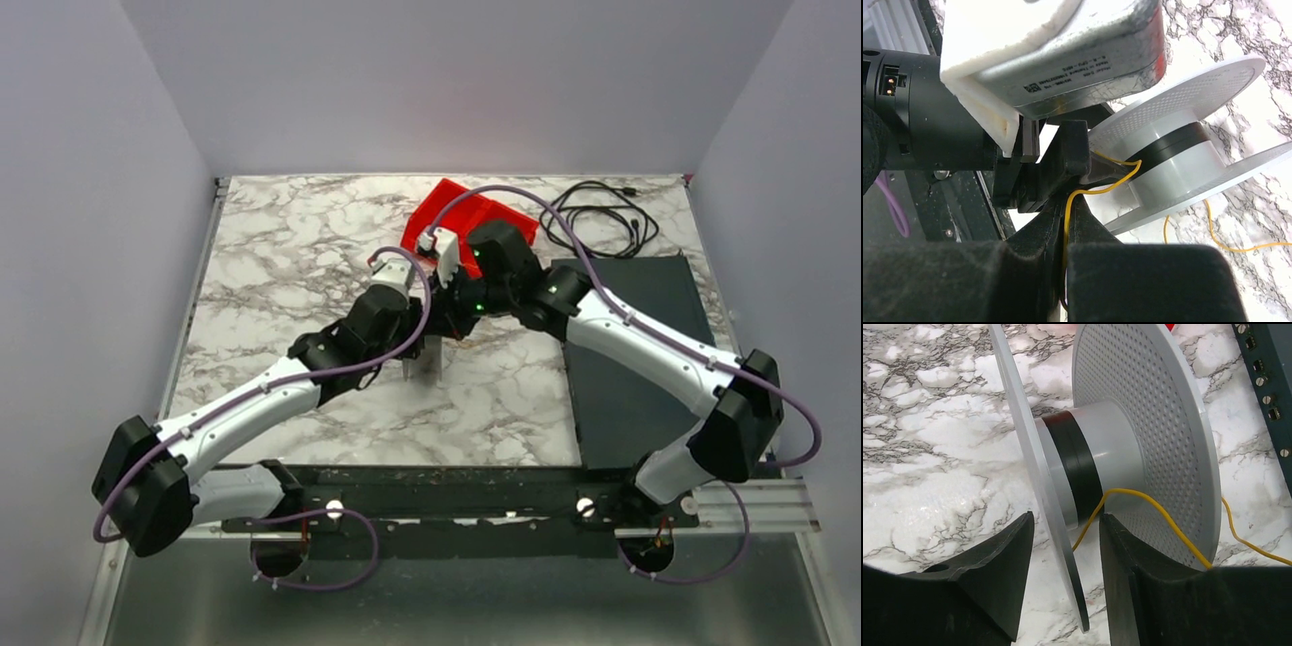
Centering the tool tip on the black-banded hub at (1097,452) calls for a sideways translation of 17 millimetres right.
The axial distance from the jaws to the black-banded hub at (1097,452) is 32 millimetres.
